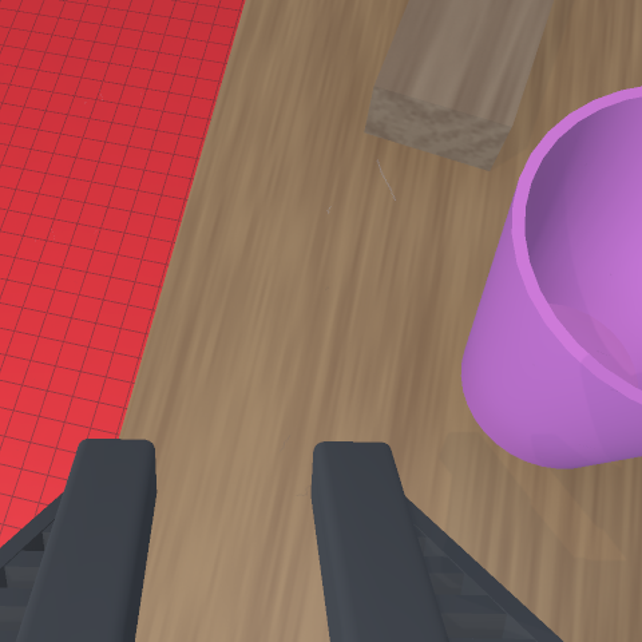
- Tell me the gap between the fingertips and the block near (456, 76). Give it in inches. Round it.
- around 9 inches
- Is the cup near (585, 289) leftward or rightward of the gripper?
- right
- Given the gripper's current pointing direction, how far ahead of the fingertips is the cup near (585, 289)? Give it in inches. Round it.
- around 7 inches
